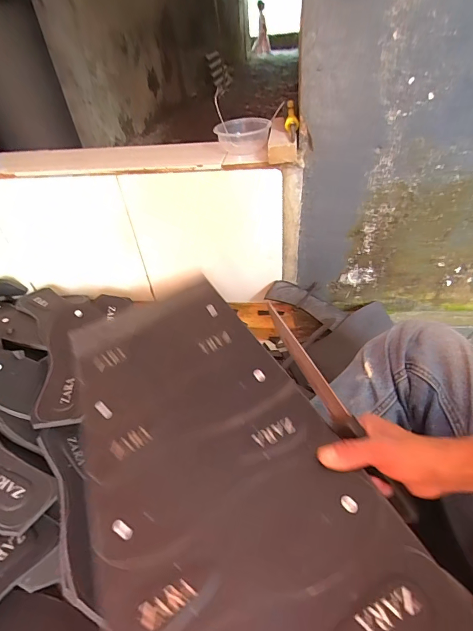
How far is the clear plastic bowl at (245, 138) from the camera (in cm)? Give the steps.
Opposite edges: (213, 131), (270, 131)
Actual size across the view ≈ 10.4 cm
Size in the image = 270 − 213 = 57 px
Focal length ≈ 350 px
Distance = focal length × actual size ÷ size in the image = 350 × 10.4 ÷ 57 = 63.9 cm
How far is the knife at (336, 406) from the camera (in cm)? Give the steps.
Opposite edges: (269, 313), (418, 518)
Actual size across the view ≈ 26.1 cm
Size in the image = √((418 − 269)² + (518 − 313)²) = 253 px
Distance = focal length × actual size ÷ size in the image = 350 × 26.1 ÷ 253 = 36.1 cm
